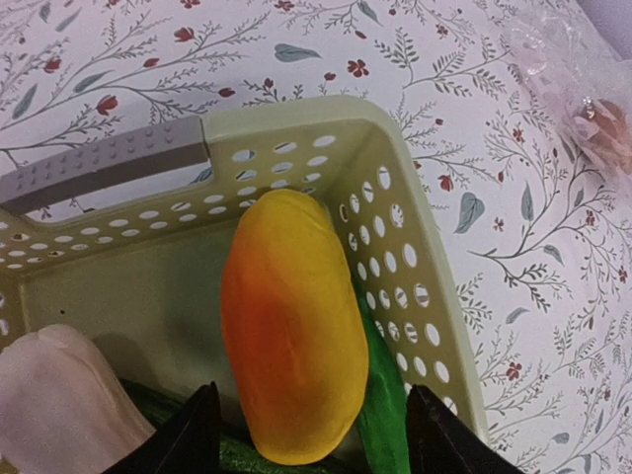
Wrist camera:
Comparing how far the smooth yellow-orange oval toy fruit and the basket are from the camera, the farther is the basket.
Side to side, the width of the smooth yellow-orange oval toy fruit is about 52 mm.
